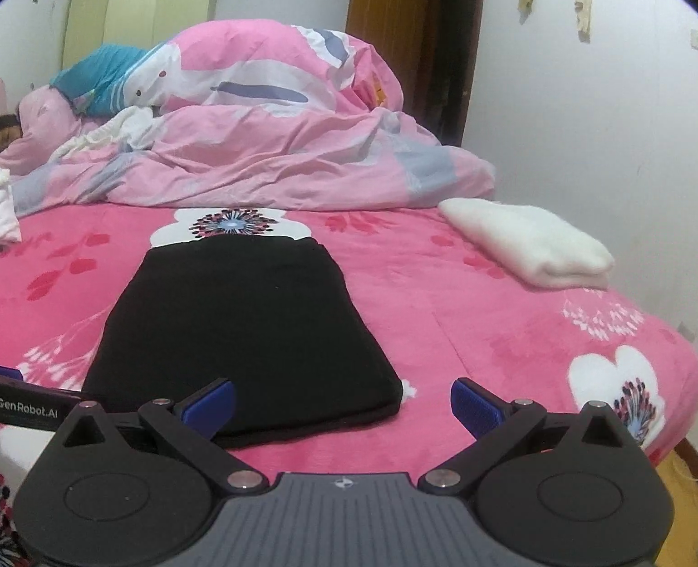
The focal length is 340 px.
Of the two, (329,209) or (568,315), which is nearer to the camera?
(568,315)

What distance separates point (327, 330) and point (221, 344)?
9.2 centimetres

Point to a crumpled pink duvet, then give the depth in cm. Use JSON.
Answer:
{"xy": [266, 139], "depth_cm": 64.0}

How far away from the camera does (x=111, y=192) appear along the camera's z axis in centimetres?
55.6

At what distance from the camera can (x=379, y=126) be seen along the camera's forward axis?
2.349ft

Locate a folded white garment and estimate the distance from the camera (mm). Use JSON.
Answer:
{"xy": [529, 244], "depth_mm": 448}

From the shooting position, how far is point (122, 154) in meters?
0.623

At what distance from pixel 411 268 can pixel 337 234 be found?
5.42 inches

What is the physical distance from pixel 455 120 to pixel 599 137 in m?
1.149

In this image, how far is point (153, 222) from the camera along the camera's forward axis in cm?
49.9

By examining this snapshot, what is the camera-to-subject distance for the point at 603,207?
107.8 cm

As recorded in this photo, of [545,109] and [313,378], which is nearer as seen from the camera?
[313,378]

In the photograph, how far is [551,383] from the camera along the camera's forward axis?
0.269m

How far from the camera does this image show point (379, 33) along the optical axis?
1985mm

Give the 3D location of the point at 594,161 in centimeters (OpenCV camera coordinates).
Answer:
(103.4, -53.4, 109.0)

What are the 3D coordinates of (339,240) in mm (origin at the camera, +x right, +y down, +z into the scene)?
(-14, -64, 501)

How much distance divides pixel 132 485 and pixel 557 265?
0.519 m

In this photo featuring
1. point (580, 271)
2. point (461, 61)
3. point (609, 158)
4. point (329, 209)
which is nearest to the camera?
point (580, 271)

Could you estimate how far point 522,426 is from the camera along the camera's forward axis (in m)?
0.074
